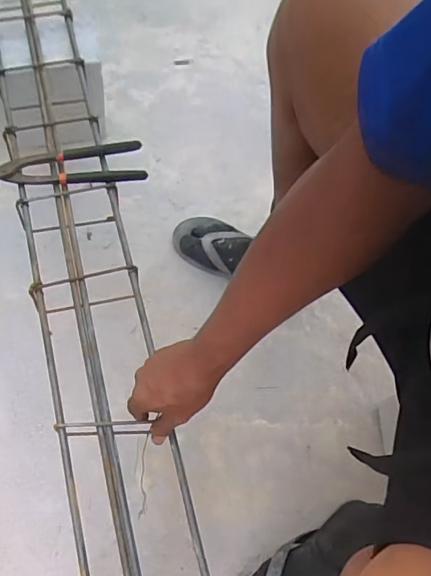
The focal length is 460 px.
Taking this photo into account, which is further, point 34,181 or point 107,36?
point 107,36

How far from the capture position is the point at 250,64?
1.190 metres

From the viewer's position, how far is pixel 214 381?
1.473ft

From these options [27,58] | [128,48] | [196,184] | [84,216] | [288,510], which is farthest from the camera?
[128,48]

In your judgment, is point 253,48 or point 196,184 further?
point 253,48

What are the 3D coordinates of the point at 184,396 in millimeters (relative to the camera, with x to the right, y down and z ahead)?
(-32, 110, 454)

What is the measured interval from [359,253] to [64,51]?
68.3 cm

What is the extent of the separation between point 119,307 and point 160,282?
120 millimetres

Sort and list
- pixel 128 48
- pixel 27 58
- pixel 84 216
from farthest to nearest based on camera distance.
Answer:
pixel 128 48 > pixel 27 58 > pixel 84 216

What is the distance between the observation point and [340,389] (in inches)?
30.70

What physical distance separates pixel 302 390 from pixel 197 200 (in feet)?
1.388

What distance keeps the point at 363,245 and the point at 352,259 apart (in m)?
0.013

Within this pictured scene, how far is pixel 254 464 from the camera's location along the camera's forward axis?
68.4 centimetres

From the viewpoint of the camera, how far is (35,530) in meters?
0.581

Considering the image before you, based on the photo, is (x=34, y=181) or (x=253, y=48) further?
(x=253, y=48)

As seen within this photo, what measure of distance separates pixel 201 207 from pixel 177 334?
279mm

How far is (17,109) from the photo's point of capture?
80.3 cm

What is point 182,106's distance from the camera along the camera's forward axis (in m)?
1.083

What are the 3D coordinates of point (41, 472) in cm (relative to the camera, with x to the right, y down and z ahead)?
(-25.5, 27.1, 61.8)

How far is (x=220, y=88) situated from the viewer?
112.9cm

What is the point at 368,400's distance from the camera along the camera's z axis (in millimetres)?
773

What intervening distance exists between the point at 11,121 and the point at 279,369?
617 mm

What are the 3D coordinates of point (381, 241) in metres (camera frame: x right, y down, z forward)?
(0.124, -0.031, 0.383)
